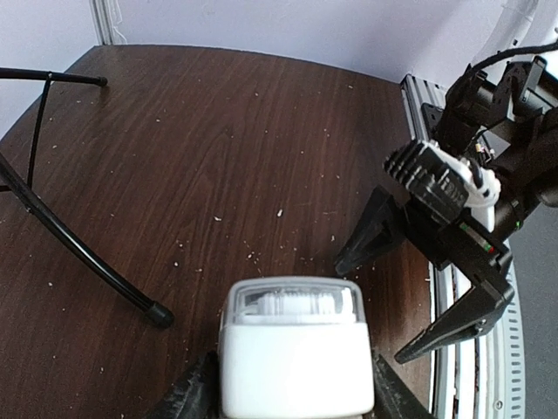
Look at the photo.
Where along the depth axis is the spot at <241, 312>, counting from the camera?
About 7.5 centimeters
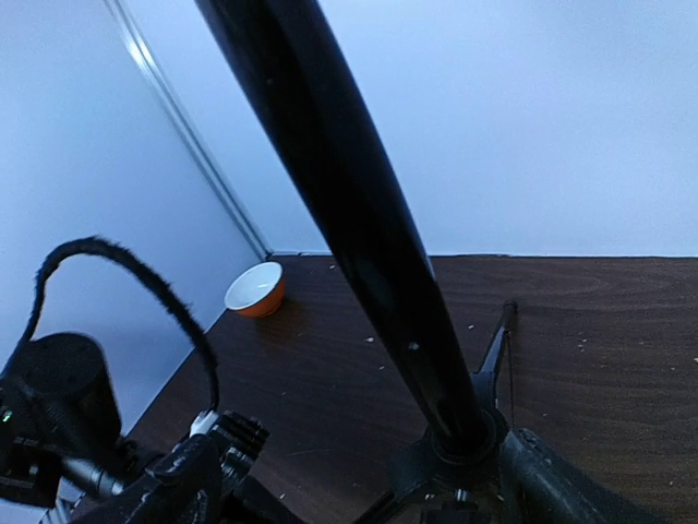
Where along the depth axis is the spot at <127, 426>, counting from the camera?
About 57.3 centimeters
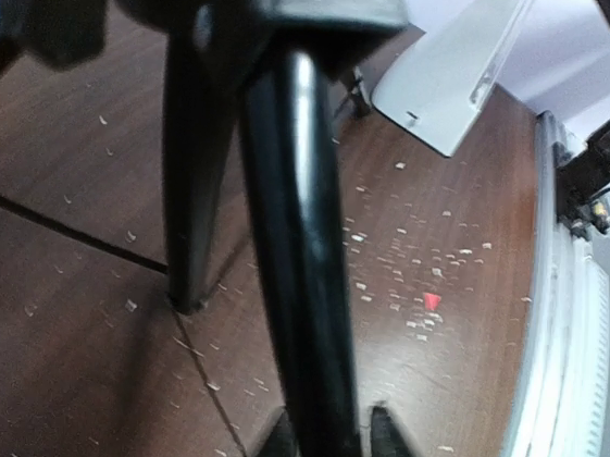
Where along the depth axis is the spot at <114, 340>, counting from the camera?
About 19.1 centimeters
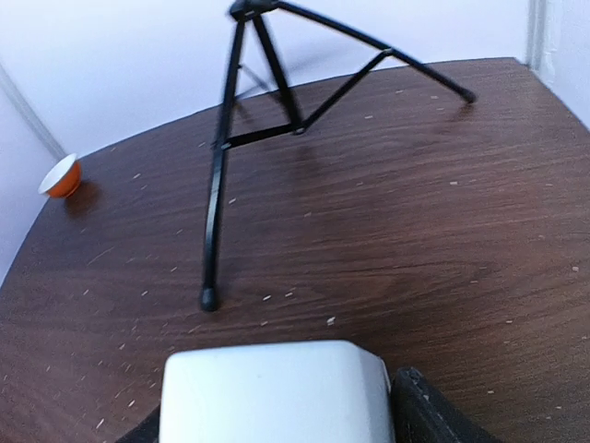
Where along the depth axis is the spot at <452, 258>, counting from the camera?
About 26.0 centimeters
